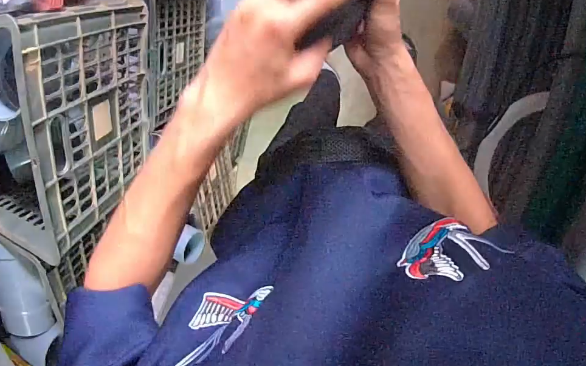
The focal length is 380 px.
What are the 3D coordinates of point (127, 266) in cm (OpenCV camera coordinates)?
(-15.8, 8.2, 33.0)

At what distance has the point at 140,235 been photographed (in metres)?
0.328

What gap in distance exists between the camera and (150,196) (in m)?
0.321

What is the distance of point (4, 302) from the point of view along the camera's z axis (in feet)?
1.880

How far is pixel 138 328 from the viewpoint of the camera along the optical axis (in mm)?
273

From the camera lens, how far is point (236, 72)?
0.292m

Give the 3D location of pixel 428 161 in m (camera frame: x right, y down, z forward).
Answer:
(0.143, -0.022, 0.379)

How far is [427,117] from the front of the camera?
0.377 meters

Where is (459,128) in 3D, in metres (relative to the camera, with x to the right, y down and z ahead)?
(0.458, -0.145, 0.952)

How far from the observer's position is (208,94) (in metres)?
0.300

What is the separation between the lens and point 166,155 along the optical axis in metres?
0.315

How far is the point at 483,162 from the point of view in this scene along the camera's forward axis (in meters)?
0.894
